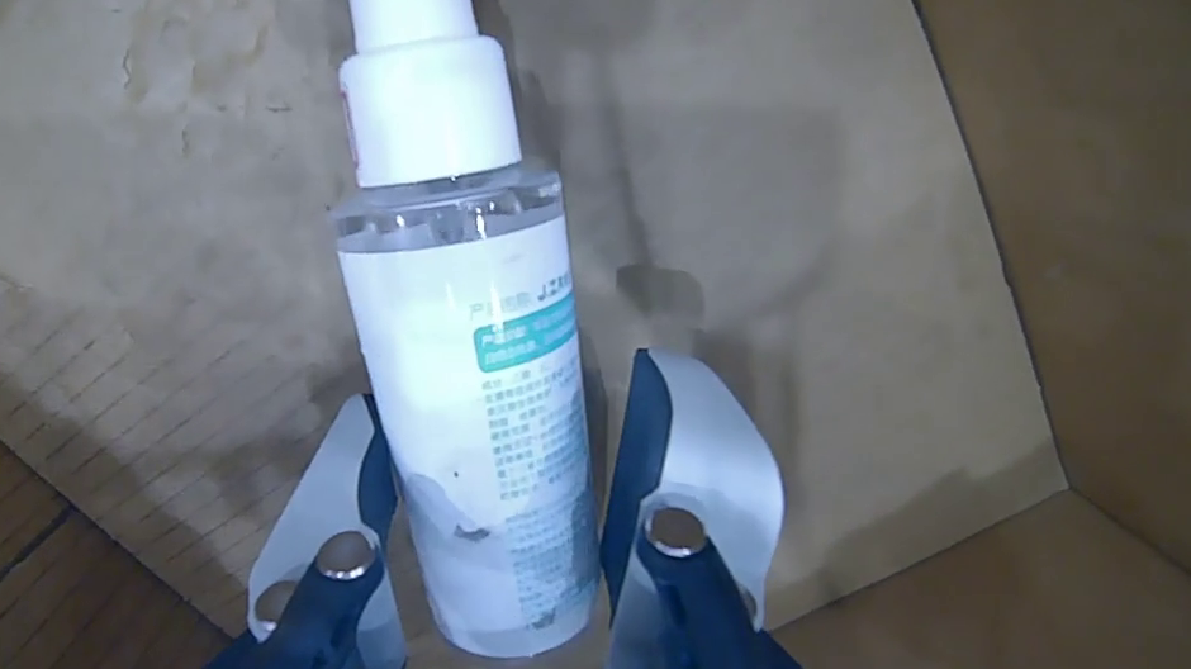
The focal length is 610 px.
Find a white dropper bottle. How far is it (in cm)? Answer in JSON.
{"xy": [455, 262], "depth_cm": 8.1}
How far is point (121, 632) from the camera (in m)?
0.149
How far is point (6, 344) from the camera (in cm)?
13.4
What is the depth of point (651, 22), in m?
0.109
